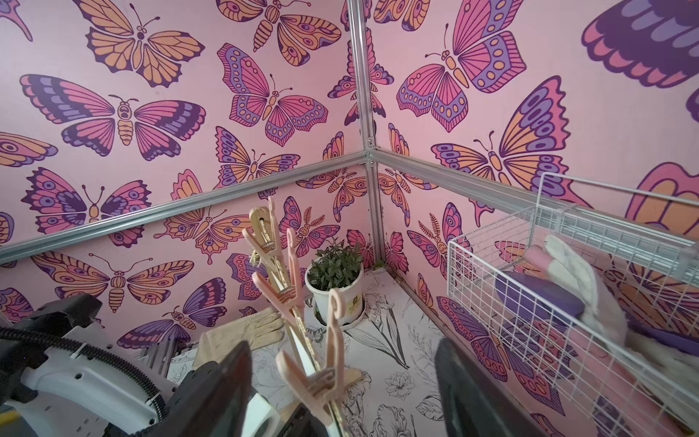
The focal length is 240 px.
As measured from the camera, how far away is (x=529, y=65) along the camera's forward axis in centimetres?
33.3

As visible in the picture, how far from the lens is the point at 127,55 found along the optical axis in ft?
1.742

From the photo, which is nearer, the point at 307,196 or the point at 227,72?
the point at 227,72

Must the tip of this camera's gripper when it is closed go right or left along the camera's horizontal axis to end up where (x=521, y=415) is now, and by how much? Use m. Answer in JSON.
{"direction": "right", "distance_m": 0.045}

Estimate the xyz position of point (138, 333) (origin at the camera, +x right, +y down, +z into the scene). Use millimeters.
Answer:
(-605, 328, 724)

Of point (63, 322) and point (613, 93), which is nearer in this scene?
point (613, 93)

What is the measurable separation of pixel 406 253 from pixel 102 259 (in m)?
0.835

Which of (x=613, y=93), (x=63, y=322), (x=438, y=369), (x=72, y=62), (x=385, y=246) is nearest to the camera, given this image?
(x=438, y=369)

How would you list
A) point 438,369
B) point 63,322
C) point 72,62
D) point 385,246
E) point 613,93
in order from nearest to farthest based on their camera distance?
point 438,369 → point 613,93 → point 63,322 → point 72,62 → point 385,246

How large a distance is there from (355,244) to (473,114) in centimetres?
58.1

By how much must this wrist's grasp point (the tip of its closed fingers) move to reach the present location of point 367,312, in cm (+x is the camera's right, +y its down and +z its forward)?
(7.1, 22.4, 64.5)

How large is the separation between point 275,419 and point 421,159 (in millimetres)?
520

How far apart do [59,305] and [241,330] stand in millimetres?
507

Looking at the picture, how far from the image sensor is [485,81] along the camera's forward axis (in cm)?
39.6

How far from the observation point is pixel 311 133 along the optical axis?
0.722 meters

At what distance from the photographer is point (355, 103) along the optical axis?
2.432 feet

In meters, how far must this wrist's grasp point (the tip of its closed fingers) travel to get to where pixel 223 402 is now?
0.042

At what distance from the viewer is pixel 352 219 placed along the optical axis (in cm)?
87.5

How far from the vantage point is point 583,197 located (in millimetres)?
317

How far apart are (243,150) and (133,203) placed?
293 millimetres

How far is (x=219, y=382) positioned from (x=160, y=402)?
0.330 metres

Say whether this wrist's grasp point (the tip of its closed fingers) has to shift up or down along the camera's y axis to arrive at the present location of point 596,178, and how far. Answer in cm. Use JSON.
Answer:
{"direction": "up", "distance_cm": 9.1}

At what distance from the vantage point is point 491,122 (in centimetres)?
40.6

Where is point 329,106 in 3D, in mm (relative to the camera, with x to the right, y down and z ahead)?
(-40, -292, 717)

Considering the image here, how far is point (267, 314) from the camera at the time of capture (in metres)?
0.781

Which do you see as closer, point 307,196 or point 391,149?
point 391,149

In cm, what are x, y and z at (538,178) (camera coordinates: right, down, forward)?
(28.8, -4.9, 36.2)
